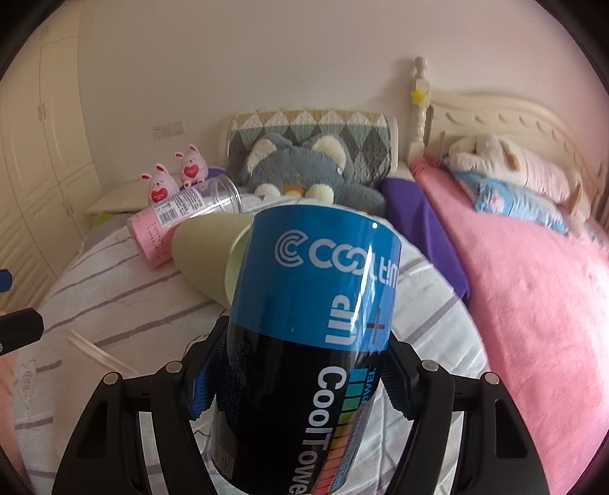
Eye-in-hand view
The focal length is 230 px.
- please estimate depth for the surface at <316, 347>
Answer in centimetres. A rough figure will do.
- ~6 centimetres.
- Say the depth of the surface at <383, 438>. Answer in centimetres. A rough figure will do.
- ~11 centimetres.
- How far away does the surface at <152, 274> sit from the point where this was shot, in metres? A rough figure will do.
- ~0.23 metres.
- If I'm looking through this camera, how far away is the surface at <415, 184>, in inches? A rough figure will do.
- ~29 inches.
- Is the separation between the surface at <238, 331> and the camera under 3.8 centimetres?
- No.
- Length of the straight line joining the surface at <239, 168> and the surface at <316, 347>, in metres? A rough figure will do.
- ~0.99 metres.
